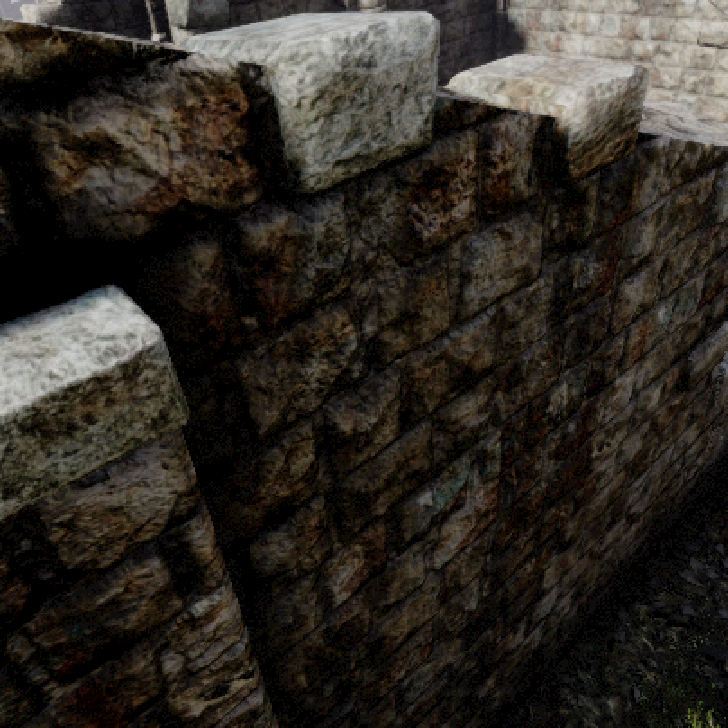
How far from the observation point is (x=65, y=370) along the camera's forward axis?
1.15 meters

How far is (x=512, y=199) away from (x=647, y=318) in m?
2.30

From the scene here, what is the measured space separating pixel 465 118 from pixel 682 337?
380 centimetres

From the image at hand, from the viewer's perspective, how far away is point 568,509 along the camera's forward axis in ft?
16.8

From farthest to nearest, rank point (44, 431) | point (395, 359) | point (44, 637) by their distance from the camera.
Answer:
1. point (395, 359)
2. point (44, 637)
3. point (44, 431)

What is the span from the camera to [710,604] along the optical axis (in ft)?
25.9

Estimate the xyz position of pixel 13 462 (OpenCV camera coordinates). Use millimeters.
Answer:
(-711, 194, 1159)

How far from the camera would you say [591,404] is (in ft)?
14.5

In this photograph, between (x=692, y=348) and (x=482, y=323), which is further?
(x=692, y=348)

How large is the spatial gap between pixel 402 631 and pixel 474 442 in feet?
4.70

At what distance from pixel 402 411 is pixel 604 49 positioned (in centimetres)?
1365

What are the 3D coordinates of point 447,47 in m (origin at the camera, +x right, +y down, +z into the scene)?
(2.13, -8.04, 13.83)

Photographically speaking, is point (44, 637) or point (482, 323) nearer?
point (44, 637)

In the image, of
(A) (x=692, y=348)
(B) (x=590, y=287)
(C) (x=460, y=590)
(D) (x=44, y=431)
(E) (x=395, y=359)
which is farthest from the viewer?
(A) (x=692, y=348)

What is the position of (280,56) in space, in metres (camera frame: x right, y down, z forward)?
(-0.23, -0.85, 1.48)

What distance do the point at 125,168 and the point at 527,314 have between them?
2.31 metres

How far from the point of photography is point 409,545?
350 cm

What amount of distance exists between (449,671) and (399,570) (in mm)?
1927

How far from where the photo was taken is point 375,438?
9.03 feet

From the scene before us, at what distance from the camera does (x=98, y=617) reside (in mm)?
1556

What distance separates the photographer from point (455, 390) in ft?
9.91

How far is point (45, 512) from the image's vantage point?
4.23ft

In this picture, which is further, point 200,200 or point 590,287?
point 590,287
